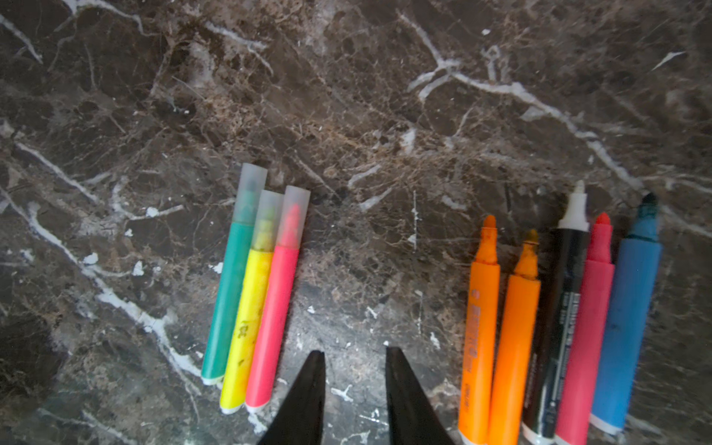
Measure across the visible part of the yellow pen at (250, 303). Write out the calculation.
Real size ≈ 13.2 cm
Edge pixels: (229, 413), (273, 192)
Apparent size = √((273 - 229)² + (413 - 192)²) = 225 px
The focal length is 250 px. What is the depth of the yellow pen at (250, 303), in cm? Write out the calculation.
Depth = focal length · real size / apparent size = 250 · 13.2 / 225 = 14.7 cm
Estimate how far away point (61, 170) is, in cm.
18.4
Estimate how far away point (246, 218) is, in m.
0.156
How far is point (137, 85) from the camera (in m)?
0.178
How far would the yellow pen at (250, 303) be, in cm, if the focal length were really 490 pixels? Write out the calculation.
Depth = focal length · real size / apparent size = 490 · 13.2 / 225 = 28.7 cm
